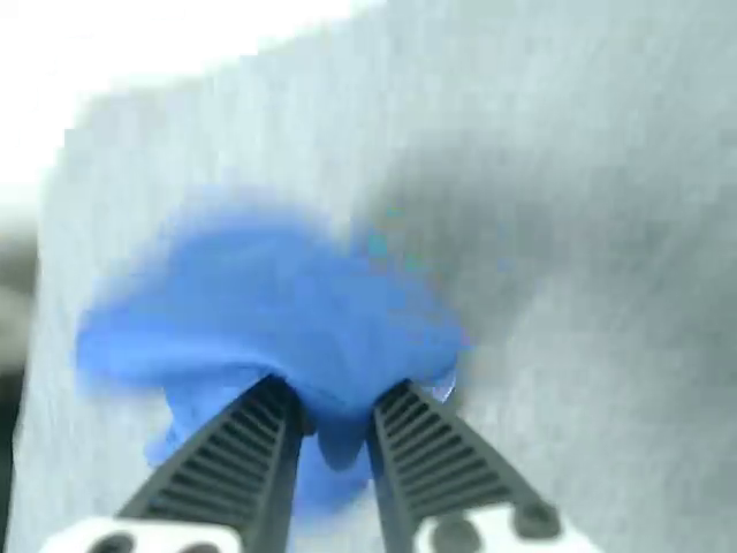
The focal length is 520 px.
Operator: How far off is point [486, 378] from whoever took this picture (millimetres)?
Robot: 304mm, roughly.
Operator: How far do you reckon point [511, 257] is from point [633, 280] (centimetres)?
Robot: Straight line: 6.7cm.
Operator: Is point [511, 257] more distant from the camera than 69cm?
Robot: no
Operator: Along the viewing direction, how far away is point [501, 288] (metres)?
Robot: I'd estimate 0.314m.
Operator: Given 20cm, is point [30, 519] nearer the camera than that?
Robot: no
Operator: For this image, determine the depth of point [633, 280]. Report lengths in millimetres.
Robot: Estimated at 288mm.
